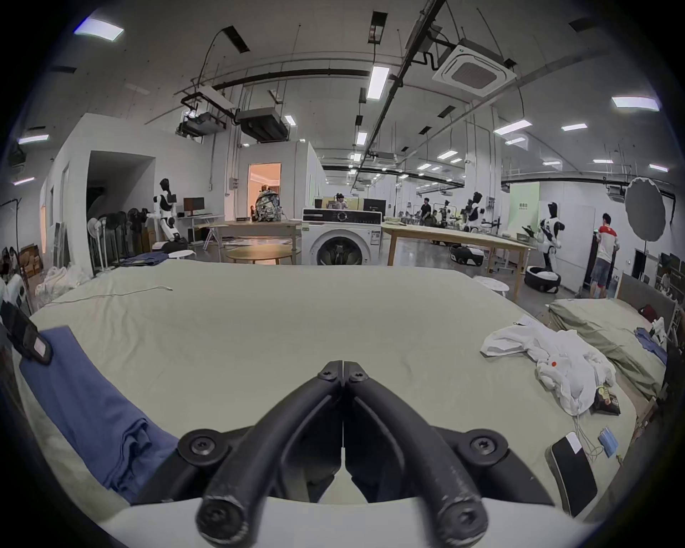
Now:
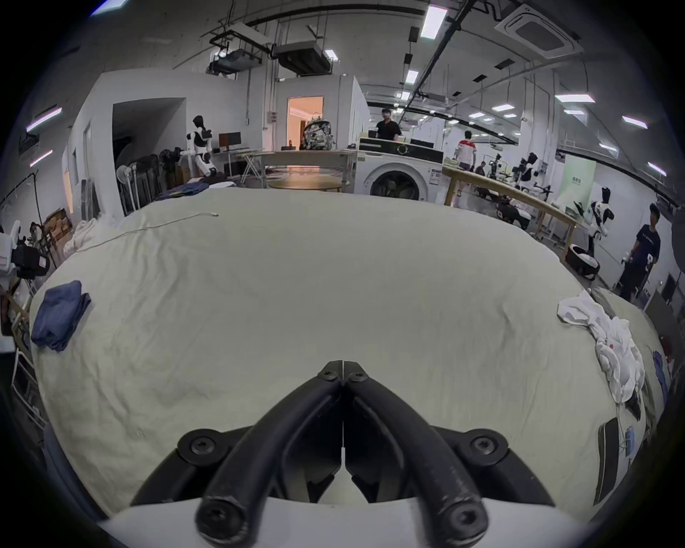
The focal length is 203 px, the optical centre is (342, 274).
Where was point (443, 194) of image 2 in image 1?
[386, 253]
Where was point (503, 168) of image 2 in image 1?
[453, 213]
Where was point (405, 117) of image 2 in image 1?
[359, 177]
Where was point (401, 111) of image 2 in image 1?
[355, 172]
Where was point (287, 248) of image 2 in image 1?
[222, 323]
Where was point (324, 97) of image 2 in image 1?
[282, 163]
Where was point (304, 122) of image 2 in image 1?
[264, 188]
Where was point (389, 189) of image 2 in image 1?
[337, 253]
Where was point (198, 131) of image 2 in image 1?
[164, 194]
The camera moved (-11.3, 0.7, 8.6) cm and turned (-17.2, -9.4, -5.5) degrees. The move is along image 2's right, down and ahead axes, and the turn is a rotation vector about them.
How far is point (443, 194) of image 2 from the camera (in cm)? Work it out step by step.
Same point in image 1: (386, 253)
Lens distortion: too large to triangulate
Estimated depth ≈ 132.7 cm
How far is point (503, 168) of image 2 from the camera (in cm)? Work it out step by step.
Same point in image 1: (453, 213)
Lens distortion: too large to triangulate
Estimated depth ≈ 429.7 cm
